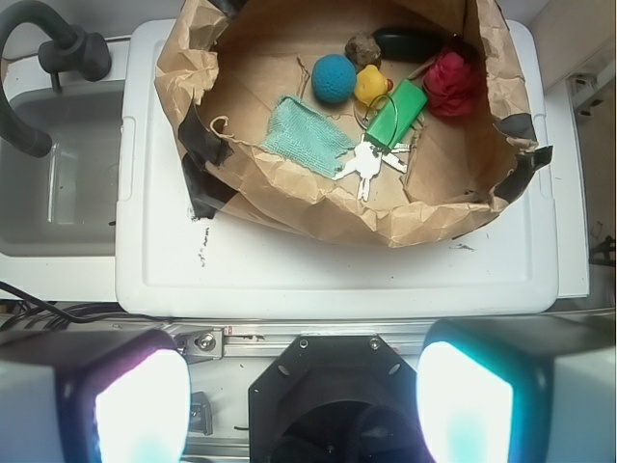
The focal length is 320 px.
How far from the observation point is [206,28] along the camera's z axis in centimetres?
20.4

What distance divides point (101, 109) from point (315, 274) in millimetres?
274

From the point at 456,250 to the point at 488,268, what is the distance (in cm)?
3.5

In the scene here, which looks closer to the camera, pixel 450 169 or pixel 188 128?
pixel 188 128

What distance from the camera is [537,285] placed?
28.1cm

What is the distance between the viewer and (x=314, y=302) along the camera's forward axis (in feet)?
0.92

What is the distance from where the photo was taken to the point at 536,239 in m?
0.28

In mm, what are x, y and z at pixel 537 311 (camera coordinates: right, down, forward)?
(227, 70, 280)

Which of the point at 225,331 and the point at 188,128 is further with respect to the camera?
the point at 225,331

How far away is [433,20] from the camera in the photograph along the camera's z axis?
0.25 metres

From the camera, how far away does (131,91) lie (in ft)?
0.98

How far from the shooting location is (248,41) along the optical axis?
0.969 ft

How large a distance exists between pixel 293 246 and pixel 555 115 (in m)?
0.29

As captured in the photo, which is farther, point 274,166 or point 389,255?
point 389,255

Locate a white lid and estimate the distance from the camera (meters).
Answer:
(327, 269), 0.283 meters

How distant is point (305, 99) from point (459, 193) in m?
0.17

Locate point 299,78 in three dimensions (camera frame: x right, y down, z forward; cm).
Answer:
(0.6, -14.9, 29.7)

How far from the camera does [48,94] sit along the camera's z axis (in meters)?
0.32
